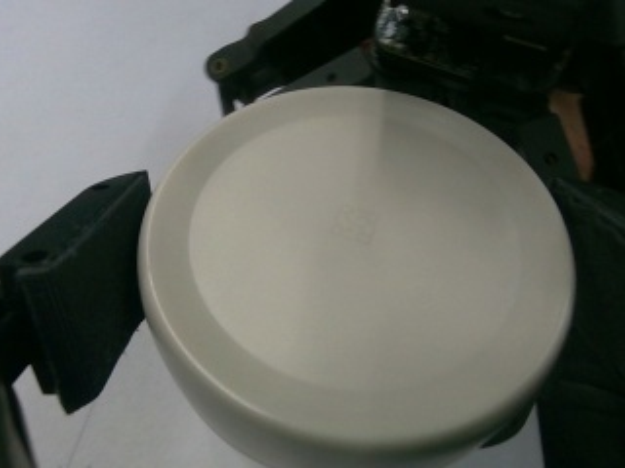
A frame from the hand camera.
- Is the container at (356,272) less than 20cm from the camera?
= yes
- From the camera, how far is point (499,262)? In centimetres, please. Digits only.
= 7.9
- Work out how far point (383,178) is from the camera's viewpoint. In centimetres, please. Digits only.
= 8.9
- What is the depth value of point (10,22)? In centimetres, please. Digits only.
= 35.0
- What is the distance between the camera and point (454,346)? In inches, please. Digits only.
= 2.8
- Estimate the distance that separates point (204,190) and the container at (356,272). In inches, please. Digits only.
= 1.4
